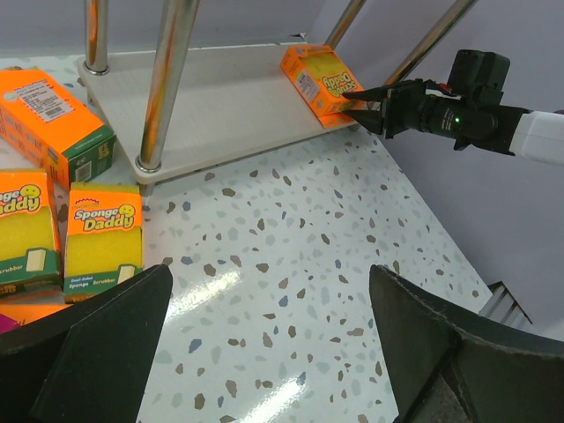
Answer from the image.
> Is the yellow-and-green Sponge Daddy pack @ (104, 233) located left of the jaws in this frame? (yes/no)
yes
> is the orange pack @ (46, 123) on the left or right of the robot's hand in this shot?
left
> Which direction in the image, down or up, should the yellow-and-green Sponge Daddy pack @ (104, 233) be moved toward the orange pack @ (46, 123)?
up
